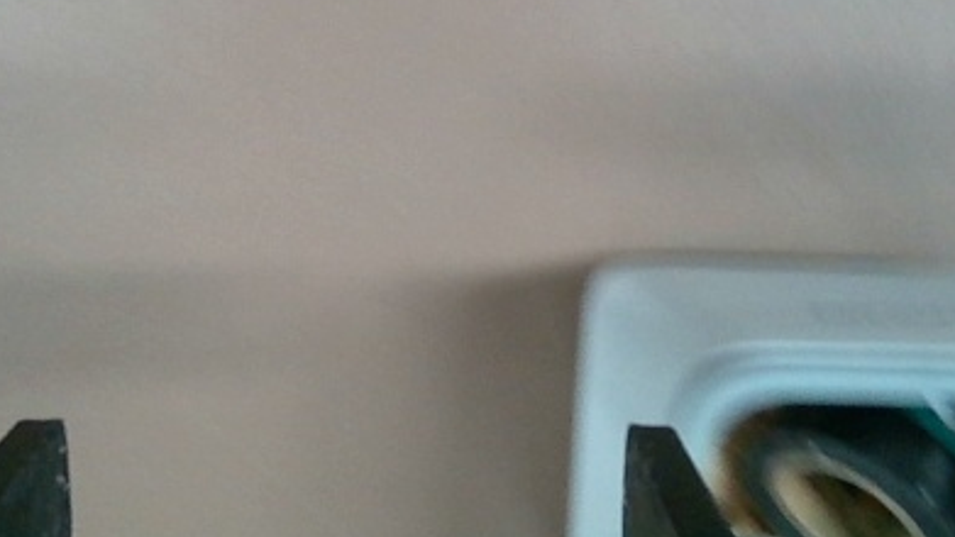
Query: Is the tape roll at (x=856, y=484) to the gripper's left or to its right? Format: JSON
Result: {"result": "right"}
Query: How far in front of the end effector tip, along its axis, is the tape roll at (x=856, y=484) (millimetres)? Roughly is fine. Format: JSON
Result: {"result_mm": 53}
